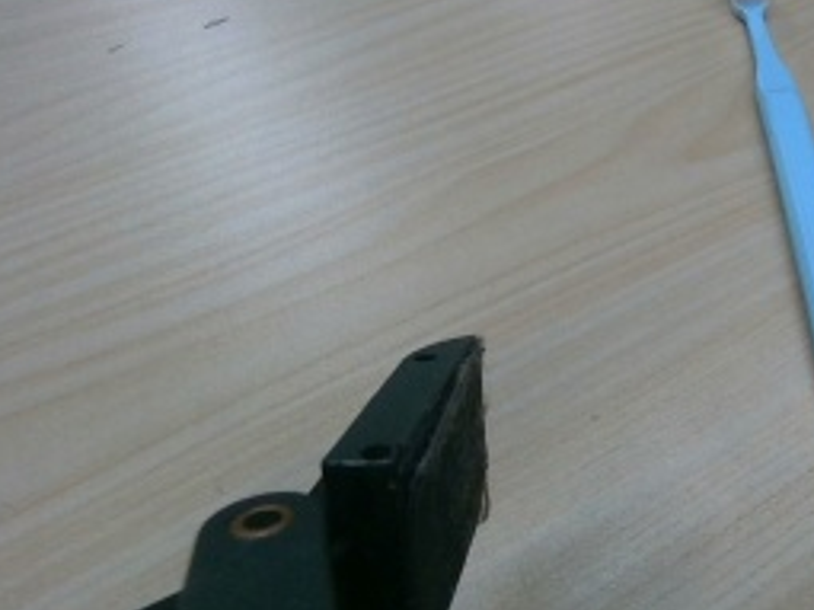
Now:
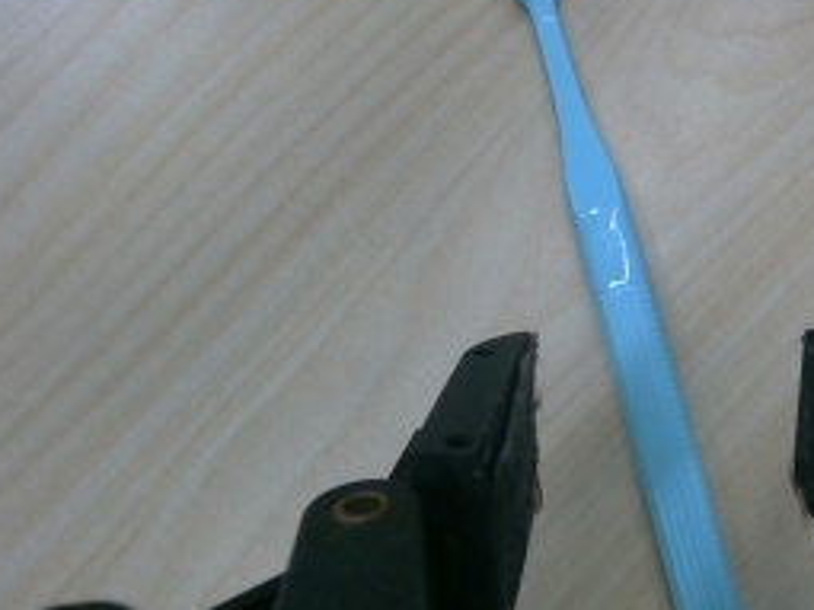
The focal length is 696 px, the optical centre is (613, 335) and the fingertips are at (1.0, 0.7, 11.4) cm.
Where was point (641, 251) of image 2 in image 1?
[807, 123]
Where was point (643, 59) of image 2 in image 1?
out of view
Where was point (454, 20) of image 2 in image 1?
[693, 17]
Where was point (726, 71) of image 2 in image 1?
out of view
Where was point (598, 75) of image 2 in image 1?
[785, 52]
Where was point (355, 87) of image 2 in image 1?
[620, 33]
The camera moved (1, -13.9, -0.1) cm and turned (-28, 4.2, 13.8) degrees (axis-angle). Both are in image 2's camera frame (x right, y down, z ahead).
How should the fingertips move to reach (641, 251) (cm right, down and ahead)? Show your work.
Match in image 1: (807, 123)
Lens distortion: small
Corrected for the turn = (807, 123) rotated by (28, -4.2, -13.8) degrees = (687, -403)
Shift in y = -403 − 251 = -654 px
Pixels from centre = -403 − 335 = -738 px
Depth = (focal length × move down − pixels from centre × move ahead) ÷ shift = (696 × (-13.9) − (-738) × (-0.1)) ÷ (-654) = (-9674.4 − 73.8) ÷ (-654) = -9748.2 ÷ (-654) = 14.9 cm
Right of the camera = (x − centre x) × depth ÷ focal length = (641 − 613) × 14.9 ÷ 696 = 0.6 cm
Down from the camera = (y − centre y) × depth ÷ focal length = (251 − 335) × 14.9 ÷ 696 = -1.8 cm
From the fingertips = (right, down, depth) − fingertips = (0.6, -1.8, 14.9) − (1.0, 0.7, 11.4) = (-0.4, -2.5, 3.5) cm
Would the fingertips close on that exact spot? no
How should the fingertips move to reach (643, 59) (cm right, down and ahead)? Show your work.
Match in image 1: out of view, so can't triangulate
Estimated depth ≈ 16.0 cm
Right of the camera = (x − centre x) × depth ÷ focal length = (643 − 613) × 16.0 ÷ 696 = 0.7 cm
Down from the camera = (y − centre y) × depth ÷ focal length = (59 − 335) × 16.0 ÷ 696 = -6.3 cm
From the fingertips = (right, down, depth) − fingertips = (0.7, -6.3, 16.0) − (1.0, 0.7, 11.4) = (-0.3, -7.0, 4.6) cm
Would the fingertips close on that exact spot? no
